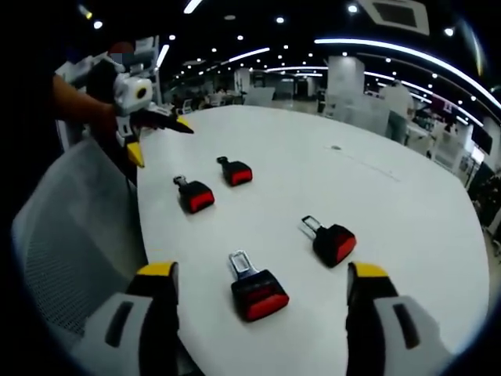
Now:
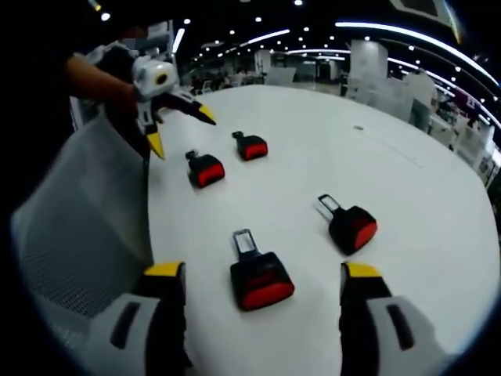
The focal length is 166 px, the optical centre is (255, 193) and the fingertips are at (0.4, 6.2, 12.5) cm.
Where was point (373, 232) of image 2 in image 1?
[352, 246]
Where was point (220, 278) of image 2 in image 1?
[222, 295]
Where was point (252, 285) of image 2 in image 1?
[252, 299]
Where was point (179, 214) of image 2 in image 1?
[175, 239]
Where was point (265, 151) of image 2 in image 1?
[250, 177]
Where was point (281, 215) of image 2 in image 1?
[269, 236]
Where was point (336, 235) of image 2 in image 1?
[319, 251]
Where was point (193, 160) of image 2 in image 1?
[182, 186]
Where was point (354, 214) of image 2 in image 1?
[334, 231]
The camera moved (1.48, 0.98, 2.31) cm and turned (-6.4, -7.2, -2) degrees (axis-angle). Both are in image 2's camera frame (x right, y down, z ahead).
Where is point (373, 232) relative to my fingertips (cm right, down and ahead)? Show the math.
In image 1: (352, 246)
Lens distortion: too large to triangulate
Estimated depth ≈ 14.9 cm
Right of the camera ≈ 13.2 cm
Down from the camera ≈ 4.4 cm
Offset = (right, down, depth) - fingertips = (13.2, 4.4, 14.9) - (0.4, 6.2, 12.5) = (12.8, -1.8, 2.4) cm
Between the fingers? no
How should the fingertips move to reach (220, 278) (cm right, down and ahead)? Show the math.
In image 1: (222, 295)
Lens distortion: too large to triangulate
Estimated depth ≈ 15.1 cm
Right of the camera ≈ -3.6 cm
Down from the camera ≈ 8.7 cm
Offset = (right, down, depth) - fingertips = (-3.6, 8.7, 15.1) - (0.4, 6.2, 12.5) = (-4.0, 2.5, 2.6) cm
Between the fingers? no
